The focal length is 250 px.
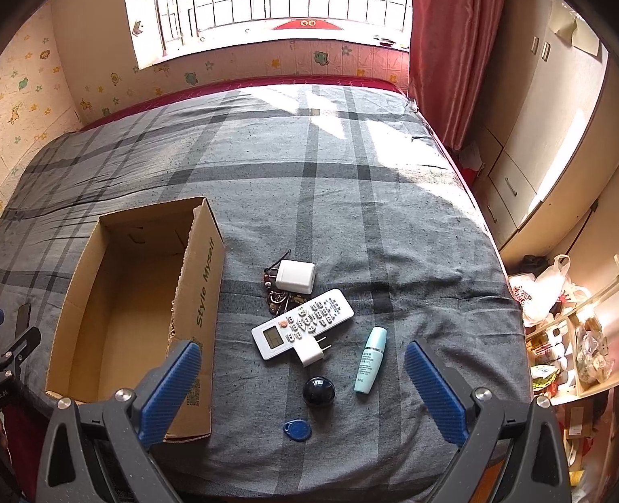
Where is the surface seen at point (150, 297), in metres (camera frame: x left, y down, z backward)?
(0.261, 0.072, -0.344)

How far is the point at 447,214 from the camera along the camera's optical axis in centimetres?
43.7

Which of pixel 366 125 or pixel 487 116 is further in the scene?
pixel 487 116

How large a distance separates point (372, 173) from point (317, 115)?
0.307m

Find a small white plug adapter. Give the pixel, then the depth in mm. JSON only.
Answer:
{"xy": [313, 352], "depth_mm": 286}

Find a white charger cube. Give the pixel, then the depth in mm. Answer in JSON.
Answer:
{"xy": [297, 277], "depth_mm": 349}

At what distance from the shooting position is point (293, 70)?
104.4 cm

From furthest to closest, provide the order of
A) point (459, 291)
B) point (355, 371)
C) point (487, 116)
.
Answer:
1. point (487, 116)
2. point (459, 291)
3. point (355, 371)

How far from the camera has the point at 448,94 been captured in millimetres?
875

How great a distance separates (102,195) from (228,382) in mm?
654

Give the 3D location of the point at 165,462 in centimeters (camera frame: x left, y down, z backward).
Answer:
(19.4, 27.7, -19.7)

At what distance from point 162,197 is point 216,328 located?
34.9 cm

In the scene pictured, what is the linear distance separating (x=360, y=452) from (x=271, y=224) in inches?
14.76

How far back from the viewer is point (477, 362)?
261 mm

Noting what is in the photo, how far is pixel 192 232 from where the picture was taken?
0.888 ft

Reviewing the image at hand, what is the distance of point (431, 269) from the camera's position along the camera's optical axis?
363 millimetres

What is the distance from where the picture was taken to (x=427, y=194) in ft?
1.552

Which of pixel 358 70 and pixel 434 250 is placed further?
pixel 358 70

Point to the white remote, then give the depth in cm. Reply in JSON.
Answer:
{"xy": [303, 323], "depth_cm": 31.6}

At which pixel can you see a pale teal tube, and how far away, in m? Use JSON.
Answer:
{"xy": [370, 360], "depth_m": 0.278}

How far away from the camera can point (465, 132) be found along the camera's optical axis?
3.303 feet

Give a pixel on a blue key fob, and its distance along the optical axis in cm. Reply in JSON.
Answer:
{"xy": [297, 429], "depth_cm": 24.0}
